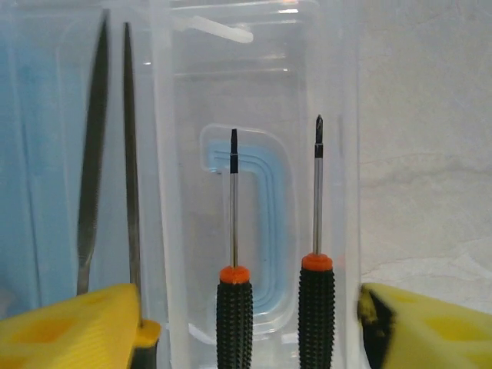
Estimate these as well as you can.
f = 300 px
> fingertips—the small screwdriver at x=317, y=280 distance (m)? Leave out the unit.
0.030
